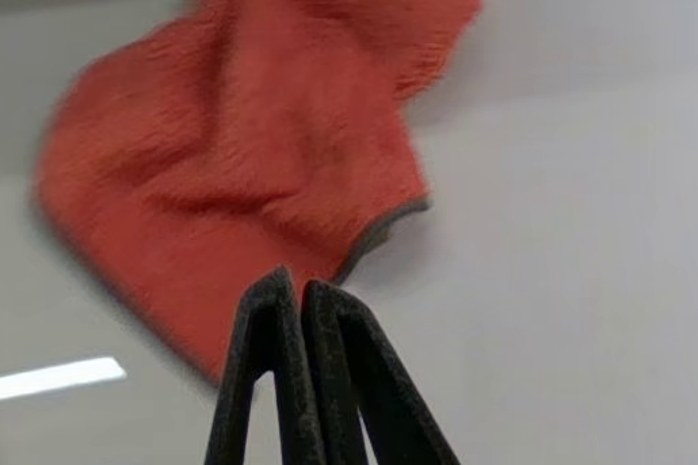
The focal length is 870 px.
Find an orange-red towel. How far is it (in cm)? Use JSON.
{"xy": [231, 170], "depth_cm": 30.3}
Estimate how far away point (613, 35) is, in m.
0.366
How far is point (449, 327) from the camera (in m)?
0.318
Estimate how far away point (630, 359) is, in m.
0.319
